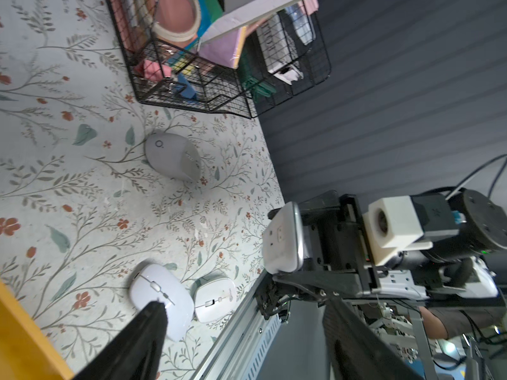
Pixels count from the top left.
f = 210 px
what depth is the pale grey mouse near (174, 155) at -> 33.7 cm or so.
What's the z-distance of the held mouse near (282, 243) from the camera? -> Estimated at 19.9 cm.
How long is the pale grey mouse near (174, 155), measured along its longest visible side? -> Somewhere around 9.5 cm.
